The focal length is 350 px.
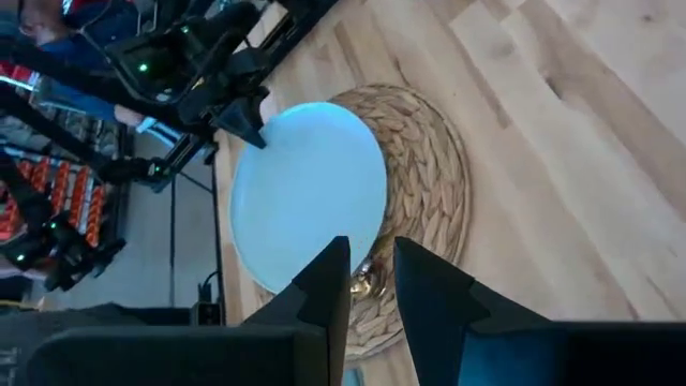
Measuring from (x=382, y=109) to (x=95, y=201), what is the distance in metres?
4.040

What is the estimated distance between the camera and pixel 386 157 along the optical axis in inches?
17.28

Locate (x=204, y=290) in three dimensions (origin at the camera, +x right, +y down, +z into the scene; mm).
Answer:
(-245, 174, 628)

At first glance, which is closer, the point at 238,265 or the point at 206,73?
the point at 206,73

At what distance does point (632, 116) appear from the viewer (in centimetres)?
29.0

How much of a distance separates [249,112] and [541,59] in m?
0.383

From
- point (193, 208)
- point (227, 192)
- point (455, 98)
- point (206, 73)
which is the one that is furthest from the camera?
point (193, 208)

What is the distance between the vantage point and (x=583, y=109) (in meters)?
0.316

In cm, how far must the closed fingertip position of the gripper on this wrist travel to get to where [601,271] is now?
26.6

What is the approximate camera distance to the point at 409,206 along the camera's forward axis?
398 mm

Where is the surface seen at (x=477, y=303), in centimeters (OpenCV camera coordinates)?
(2.6, 2.1, 6.5)

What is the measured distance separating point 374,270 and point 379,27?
1.206 ft

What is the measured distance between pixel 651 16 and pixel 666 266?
0.214 meters

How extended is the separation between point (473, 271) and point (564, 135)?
15.4cm

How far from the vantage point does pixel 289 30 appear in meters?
0.677

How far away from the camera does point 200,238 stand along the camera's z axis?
243.4 centimetres

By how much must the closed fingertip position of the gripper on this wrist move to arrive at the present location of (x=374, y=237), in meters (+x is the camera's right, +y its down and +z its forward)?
(0.031, 0.033, 0.300)

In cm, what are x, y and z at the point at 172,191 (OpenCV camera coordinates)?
(-144.3, -2.0, 299.2)

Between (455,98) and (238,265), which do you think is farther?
(238,265)

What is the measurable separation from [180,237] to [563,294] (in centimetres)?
276.3

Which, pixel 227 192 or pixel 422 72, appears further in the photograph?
pixel 227 192

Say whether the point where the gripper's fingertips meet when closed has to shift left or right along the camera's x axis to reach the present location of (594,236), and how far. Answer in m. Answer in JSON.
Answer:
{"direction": "right", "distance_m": 0.202}

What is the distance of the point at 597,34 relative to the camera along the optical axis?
0.324 meters

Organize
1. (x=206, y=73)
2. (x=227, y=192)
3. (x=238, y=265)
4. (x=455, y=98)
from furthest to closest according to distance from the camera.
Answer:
(x=227, y=192) → (x=238, y=265) → (x=206, y=73) → (x=455, y=98)

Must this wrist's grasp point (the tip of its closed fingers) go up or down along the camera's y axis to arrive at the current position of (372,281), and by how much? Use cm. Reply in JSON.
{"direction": "down", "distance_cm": 8.4}

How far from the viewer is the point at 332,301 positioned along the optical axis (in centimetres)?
6.5

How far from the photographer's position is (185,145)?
0.879 meters
